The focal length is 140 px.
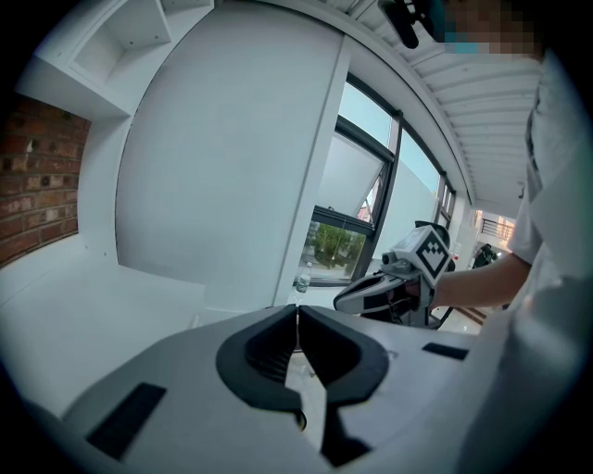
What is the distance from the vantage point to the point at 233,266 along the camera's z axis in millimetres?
755

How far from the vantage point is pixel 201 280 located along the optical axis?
2.332 feet

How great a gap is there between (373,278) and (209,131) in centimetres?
89.9

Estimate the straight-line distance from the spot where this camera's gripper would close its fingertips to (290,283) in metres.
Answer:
0.826

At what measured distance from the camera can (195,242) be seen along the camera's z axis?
65.8 centimetres

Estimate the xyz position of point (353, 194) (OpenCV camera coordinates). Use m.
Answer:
(0.571, -0.431, 1.326)

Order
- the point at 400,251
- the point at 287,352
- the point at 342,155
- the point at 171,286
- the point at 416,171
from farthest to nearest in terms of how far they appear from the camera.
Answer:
the point at 416,171 > the point at 342,155 > the point at 171,286 > the point at 400,251 > the point at 287,352

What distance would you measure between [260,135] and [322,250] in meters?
1.048

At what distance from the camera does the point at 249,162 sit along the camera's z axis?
0.656 metres

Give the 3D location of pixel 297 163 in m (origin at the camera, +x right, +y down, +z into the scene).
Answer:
(0.007, -0.419, 0.737)

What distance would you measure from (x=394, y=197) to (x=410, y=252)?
5.506ft

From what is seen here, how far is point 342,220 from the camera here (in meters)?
1.179

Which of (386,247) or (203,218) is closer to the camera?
(203,218)

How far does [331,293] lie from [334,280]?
20.0cm

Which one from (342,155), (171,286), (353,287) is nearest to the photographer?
(353,287)

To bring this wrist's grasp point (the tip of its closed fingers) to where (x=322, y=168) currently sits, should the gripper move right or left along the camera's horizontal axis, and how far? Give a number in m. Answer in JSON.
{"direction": "right", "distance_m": 0.149}

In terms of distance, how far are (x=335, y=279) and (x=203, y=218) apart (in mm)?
1335

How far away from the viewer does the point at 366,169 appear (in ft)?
4.252

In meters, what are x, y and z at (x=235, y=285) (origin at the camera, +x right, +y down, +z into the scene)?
(-0.368, 0.291, 0.787)

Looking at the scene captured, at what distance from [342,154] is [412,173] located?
1.172 meters

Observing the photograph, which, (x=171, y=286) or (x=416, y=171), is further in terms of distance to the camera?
(x=416, y=171)

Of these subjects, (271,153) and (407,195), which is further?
(407,195)

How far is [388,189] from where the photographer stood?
4.307 ft

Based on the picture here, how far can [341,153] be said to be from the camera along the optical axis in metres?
1.163

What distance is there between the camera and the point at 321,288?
1.309 m

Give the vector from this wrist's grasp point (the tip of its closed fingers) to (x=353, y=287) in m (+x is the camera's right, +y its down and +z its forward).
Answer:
(0.090, 0.033, 0.117)

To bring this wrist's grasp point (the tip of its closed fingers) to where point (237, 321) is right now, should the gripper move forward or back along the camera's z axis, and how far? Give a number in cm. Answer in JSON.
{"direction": "back", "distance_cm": 3.4}
